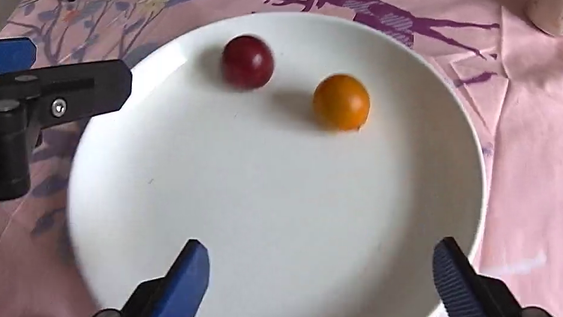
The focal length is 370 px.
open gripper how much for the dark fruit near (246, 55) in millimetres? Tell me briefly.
37 millimeters wide.
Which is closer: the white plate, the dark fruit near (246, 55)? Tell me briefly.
the white plate
